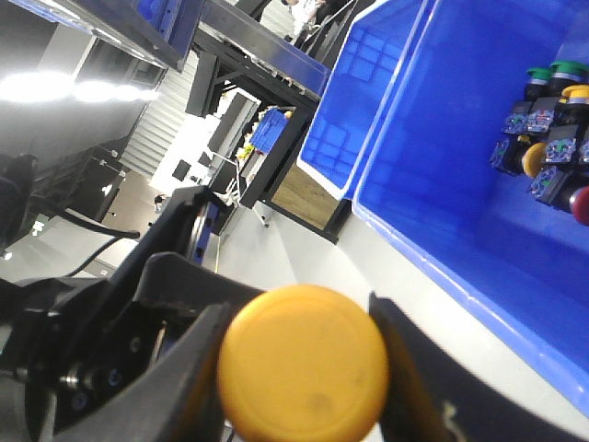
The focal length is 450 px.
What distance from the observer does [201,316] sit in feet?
0.344

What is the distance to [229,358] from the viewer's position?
3.60 inches

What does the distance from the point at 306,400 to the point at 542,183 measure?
0.447 meters

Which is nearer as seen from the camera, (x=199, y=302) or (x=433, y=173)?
(x=199, y=302)

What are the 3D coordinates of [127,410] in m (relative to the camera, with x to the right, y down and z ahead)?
(-0.027, 0.031, 0.071)

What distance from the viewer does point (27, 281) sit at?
0.172m

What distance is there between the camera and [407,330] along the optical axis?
0.310ft

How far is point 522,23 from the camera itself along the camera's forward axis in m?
0.533

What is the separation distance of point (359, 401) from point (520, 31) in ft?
1.867

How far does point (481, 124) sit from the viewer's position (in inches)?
21.64

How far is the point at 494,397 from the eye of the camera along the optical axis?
0.072m

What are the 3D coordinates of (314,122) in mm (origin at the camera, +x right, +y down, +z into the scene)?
(37, -206, 1036)

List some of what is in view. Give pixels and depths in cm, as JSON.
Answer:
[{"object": "yellow button", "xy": [302, 362], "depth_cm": 9.1}]

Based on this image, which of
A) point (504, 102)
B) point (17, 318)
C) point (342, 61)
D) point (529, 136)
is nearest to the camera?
point (17, 318)

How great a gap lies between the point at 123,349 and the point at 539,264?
0.420 m

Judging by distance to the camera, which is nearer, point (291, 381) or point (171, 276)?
point (291, 381)

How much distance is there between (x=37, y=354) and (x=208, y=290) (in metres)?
0.054

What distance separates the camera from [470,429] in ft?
0.206
